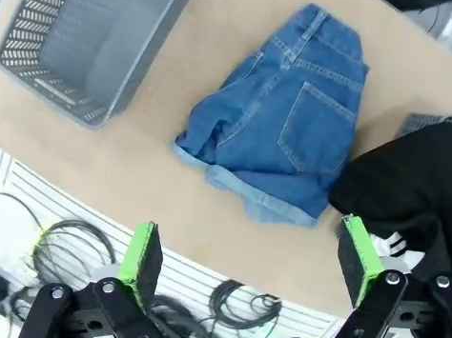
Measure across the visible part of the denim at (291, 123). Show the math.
Physical span: about 31.0 cm
Opposite edges: (233, 191), (360, 43)
Span in the image = sqrt((360 - 233)^2 + (191 - 43)^2) = 195 px
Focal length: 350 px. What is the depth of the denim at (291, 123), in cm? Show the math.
Distance from the camera = focal length * physical span / span in the image = 350 * 31.0 / 195 = 55.6 cm
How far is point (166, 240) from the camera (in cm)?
61.7
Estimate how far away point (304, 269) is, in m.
0.638
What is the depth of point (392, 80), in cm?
59.0
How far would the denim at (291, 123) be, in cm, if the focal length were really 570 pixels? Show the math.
Distance from the camera = focal length * physical span / span in the image = 570 * 31.0 / 195 = 90.6 cm
